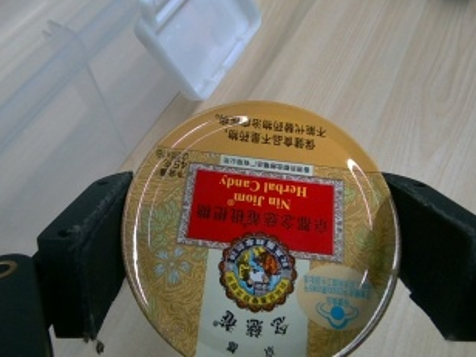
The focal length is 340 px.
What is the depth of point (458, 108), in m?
0.242
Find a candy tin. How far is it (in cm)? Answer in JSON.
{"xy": [260, 229], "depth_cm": 7.6}
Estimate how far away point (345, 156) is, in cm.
8.3
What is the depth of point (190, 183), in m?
0.079
